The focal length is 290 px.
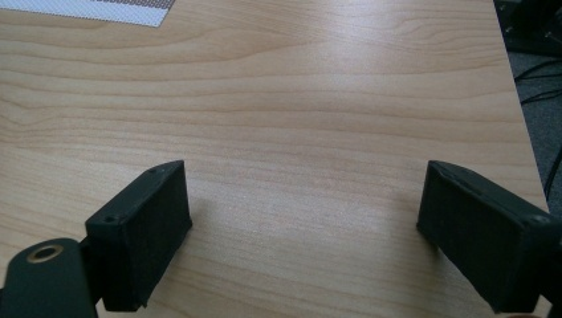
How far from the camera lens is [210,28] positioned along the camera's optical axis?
151mm

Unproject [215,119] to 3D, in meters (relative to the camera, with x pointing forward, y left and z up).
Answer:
(0.123, 0.028, 0.017)

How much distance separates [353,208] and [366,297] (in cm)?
2.9

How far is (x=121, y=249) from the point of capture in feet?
0.20

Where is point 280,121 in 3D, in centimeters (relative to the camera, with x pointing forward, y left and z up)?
(12.3, 0.0, 1.6)

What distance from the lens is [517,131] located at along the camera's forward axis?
0.12m

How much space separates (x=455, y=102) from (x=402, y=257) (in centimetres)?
7.6

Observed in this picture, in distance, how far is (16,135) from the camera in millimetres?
119

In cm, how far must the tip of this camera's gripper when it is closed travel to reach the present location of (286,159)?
0.9

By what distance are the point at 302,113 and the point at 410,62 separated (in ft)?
0.20

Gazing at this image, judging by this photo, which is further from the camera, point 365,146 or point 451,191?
point 365,146

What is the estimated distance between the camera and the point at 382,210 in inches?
4.14

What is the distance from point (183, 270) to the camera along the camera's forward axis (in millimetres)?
95

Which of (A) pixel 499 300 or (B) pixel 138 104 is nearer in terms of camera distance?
(A) pixel 499 300

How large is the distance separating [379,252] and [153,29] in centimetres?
15.1

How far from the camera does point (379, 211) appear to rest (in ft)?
0.34

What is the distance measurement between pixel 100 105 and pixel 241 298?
10.3 cm

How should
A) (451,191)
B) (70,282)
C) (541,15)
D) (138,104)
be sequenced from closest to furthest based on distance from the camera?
(70,282) → (451,191) → (138,104) → (541,15)

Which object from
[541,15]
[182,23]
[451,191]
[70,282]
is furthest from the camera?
[541,15]

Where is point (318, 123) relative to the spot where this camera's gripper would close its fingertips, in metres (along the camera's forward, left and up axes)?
(0.010, -0.007, 0.021)

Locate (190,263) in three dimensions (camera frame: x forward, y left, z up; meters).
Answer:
(0.096, 0.030, -0.035)

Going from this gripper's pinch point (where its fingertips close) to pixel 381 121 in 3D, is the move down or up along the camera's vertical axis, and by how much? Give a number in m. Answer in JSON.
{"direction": "up", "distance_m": 0.023}

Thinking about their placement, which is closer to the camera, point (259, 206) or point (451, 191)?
point (451, 191)

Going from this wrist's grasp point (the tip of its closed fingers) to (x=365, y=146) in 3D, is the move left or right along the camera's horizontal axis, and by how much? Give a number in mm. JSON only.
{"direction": "right", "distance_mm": 26}

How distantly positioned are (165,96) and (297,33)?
0.242 feet

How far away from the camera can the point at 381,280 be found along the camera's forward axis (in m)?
0.09

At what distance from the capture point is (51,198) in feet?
0.35
